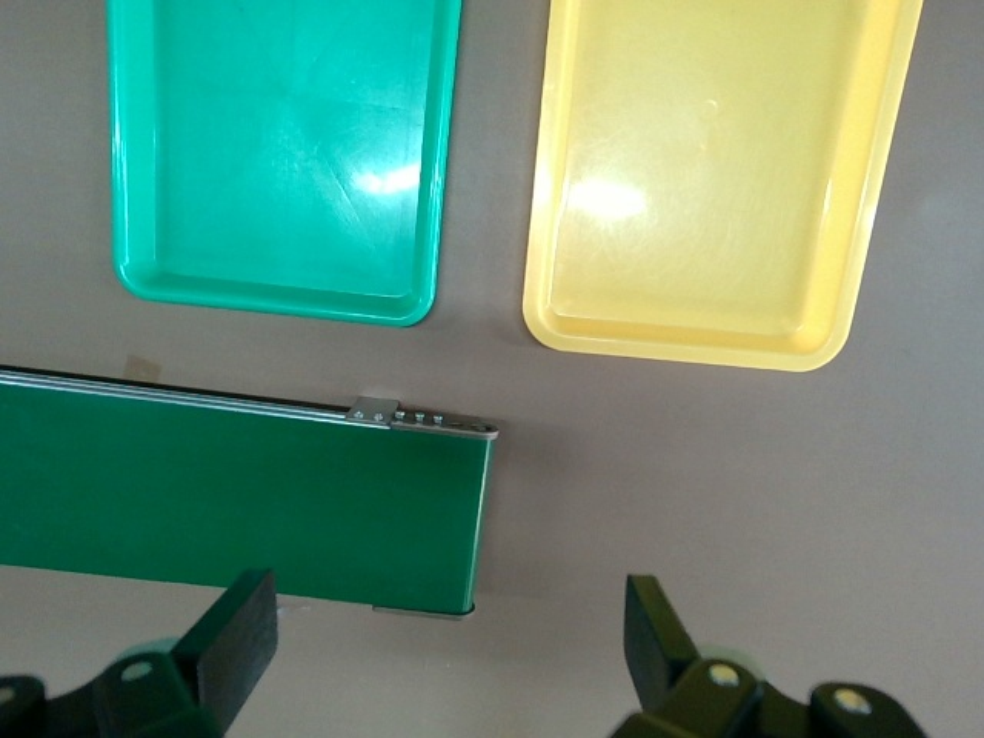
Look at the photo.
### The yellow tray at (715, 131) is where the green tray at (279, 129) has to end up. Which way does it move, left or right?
Right

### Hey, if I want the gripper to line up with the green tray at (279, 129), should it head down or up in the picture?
Up

